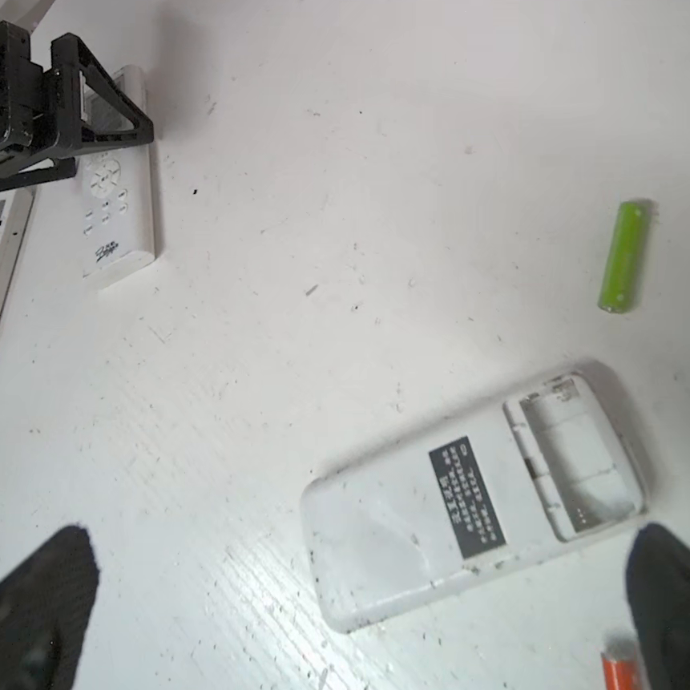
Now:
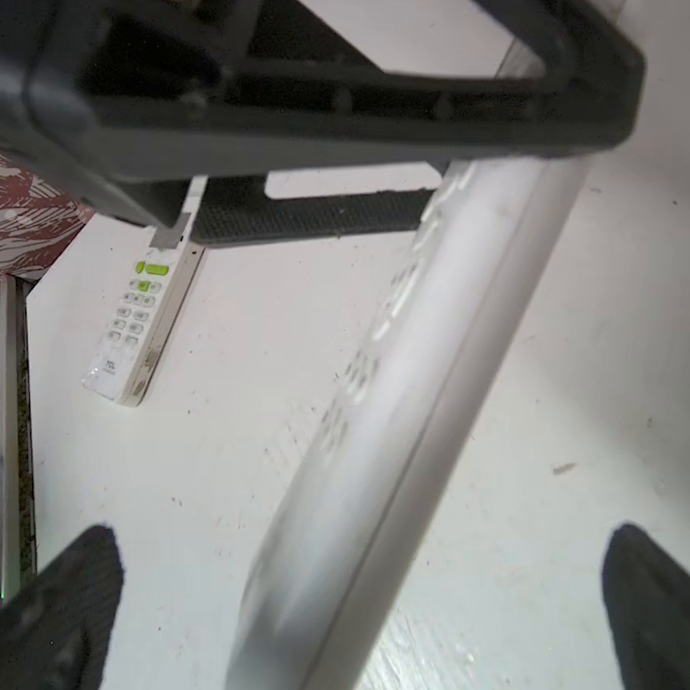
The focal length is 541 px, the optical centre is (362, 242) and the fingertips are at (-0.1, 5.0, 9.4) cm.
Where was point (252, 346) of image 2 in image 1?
[82, 292]
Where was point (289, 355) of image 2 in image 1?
[116, 287]
